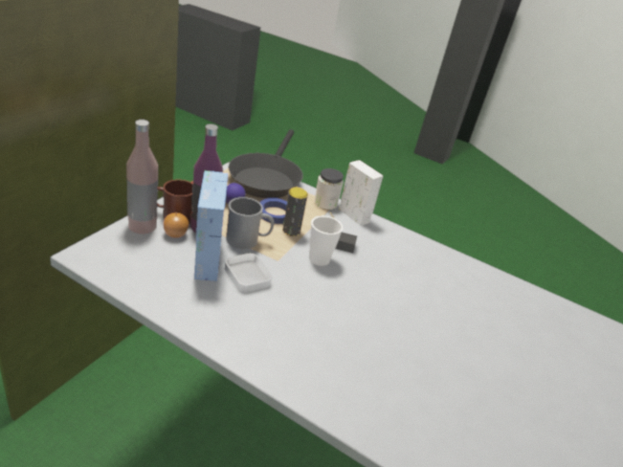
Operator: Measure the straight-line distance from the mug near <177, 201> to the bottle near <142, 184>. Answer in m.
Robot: 0.12 m.
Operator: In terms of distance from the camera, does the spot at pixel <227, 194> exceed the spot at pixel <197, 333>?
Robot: Yep.
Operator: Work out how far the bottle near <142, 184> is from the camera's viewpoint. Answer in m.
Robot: 1.34 m.
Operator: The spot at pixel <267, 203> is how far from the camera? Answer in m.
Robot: 1.62 m.
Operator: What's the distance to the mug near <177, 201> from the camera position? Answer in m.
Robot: 1.44 m.
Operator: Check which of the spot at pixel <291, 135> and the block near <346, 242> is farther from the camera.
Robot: The spot at pixel <291, 135>.
